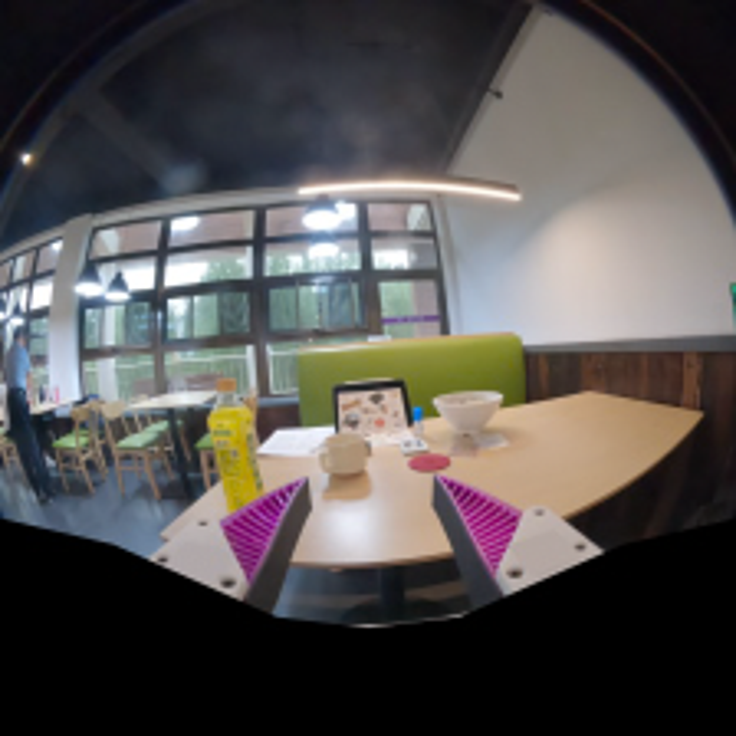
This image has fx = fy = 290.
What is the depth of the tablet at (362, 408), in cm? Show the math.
Actual span ≈ 24.3 cm
Edge pixels: (337, 411), (409, 403)
Apparent span = sqrt((409 - 337)^2 + (411 - 403)^2) = 72 px
Depth = focal length * actual span / apparent span = 290 * 24.3 / 72 = 97.9 cm
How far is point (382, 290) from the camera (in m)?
3.497
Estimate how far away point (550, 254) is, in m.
1.536
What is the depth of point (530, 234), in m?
1.702
